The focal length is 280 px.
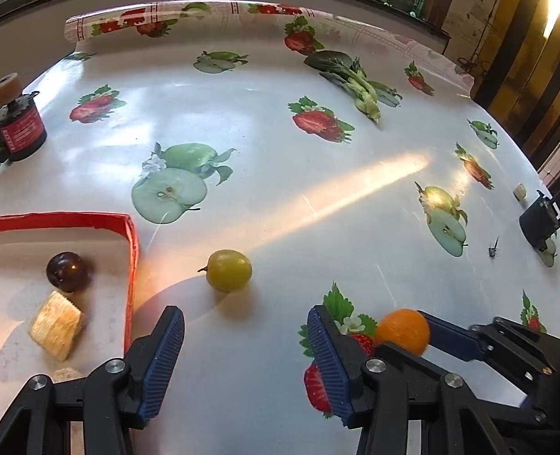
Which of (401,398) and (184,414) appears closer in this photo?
(401,398)

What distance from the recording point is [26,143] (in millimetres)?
191

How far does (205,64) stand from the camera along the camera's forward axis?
0.351m

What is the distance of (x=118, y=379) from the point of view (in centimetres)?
6.2

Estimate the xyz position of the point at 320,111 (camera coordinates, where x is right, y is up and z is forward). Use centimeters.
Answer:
(5.3, 14.3, 32.1)

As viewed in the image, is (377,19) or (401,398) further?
(377,19)

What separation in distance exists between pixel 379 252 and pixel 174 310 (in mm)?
166

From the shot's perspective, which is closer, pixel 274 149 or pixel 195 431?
pixel 195 431

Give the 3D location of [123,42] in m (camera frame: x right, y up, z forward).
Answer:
(-0.260, 0.334, 0.355)

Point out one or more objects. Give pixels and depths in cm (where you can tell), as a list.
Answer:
- red tray (130,269)
- dark plum (68,272): 13.1 cm

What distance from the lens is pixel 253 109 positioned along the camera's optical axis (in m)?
0.294

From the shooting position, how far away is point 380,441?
0.155 feet

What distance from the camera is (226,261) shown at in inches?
6.29

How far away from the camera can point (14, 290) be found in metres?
0.127

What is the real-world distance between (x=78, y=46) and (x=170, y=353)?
0.559m

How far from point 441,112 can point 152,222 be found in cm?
53.1

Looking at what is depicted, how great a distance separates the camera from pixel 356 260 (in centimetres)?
20.6

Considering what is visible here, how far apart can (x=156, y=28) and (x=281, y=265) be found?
466 millimetres
